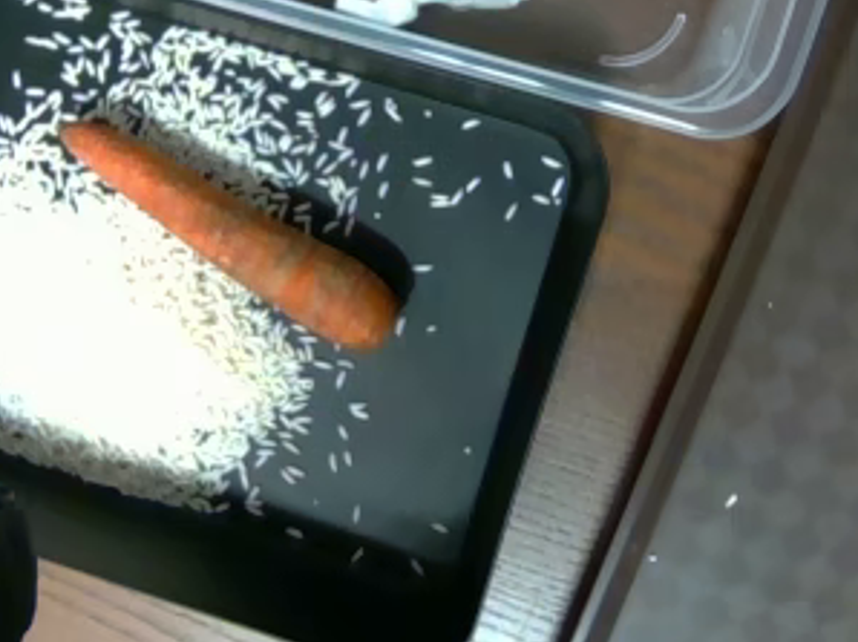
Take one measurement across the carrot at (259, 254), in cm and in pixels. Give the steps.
True span: about 12.6 cm
Endpoints: (68, 148), (390, 327)
Apparent span = sqrt((390 - 68)^2 + (327 - 148)^2) = 368 px
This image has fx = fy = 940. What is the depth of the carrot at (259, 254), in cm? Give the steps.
Distance = focal length * true span / apparent span = 940 * 12.6 / 368 = 32.2 cm
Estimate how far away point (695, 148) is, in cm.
31.4
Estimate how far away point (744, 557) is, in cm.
32.1
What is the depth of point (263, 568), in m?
0.329
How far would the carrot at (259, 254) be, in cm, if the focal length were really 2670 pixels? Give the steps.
Distance = focal length * true span / apparent span = 2670 * 12.6 / 368 = 91.4 cm
